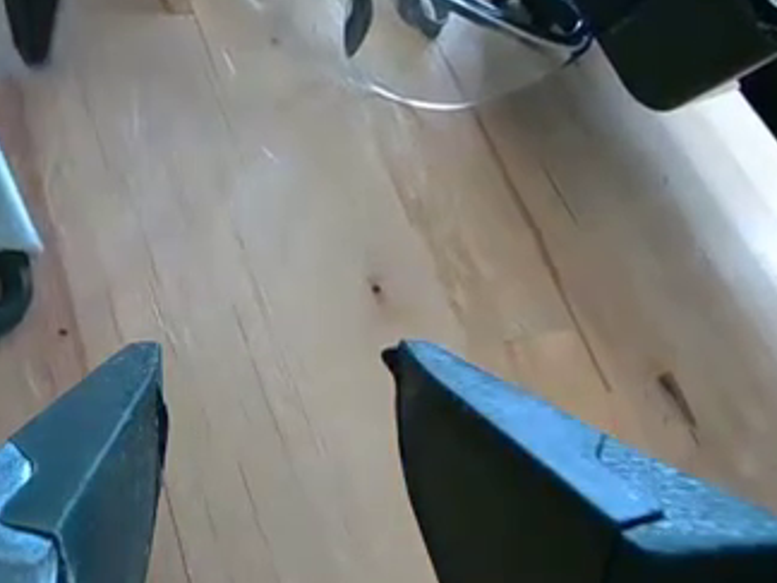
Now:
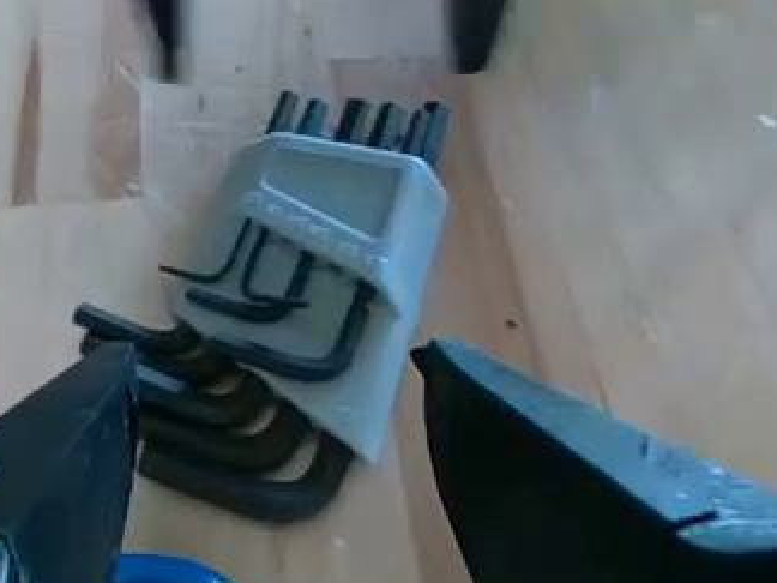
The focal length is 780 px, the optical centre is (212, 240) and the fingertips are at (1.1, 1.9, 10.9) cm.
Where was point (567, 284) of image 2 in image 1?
[111, 299]
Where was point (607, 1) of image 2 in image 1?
[149, 35]
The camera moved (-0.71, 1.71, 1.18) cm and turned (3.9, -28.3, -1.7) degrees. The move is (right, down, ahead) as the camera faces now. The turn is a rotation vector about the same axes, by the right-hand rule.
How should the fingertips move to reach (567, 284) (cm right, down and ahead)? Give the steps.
Match in image 1: (111, 299)
Lens distortion: small
Without the rotation = (111, 299) rotated by (-3.9, 28.3, 1.7) degrees = (508, 362)
Disparity in y = 362 − 284 = 78 px
Pixels from centre = 362 − 240 = 122 px
Depth = (focal length × move down − pixels from centre × move ahead) / disparity = (780 × 1.71 − 122 × 1.18) / 78 = (1333.8 − 143.96) / 78 = 1189.84 / 78 = 15.3 cm
Right of the camera = (x − centre x) × depth / focal length = (567 − 212) × 15.3 / 780 = 7.0 cm
Down from the camera = (y − centre y) × depth / focal length = (284 − 240) × 15.3 / 780 = 0.9 cm
From the fingertips = (right, down, depth) − fingertips = (7.0, 0.9, 15.3) − (1.1, 1.9, 10.9) = (5.9, -1.0, 4.4) cm
Would the fingertips close on that exact spot? no
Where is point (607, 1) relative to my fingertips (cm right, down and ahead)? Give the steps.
Match in image 1: (149, 35)
Lens distortion: small
Without the rotation = (149, 35) rotated by (-3.9, 28.3, 1.7) degrees = (558, 80)
Disparity in y = 80 − 1 = 79 px
Pixels from centre = 80 − 240 = -160 px
Depth = (focal length × move down − pixels from centre × move ahead) / disparity = (780 × 1.71 − (-160) × 1.18) / 79 = (1333.8 − (-188.8)) / 79 = 1522.6 / 79 = 19.3 cm
Right of the camera = (x − centre x) × depth / focal length = (607 − 212) × 19.3 / 780 = 9.8 cm
Down from the camera = (y − centre y) × depth / focal length = (1 − 240) × 19.3 / 780 = -5.9 cm
From the fingertips = (right, down, depth) − fingertips = (9.8, -5.9, 19.3) − (1.1, 1.9, 10.9) = (8.7, -7.8, 8.4) cm
Would the fingertips close on that exact spot? no
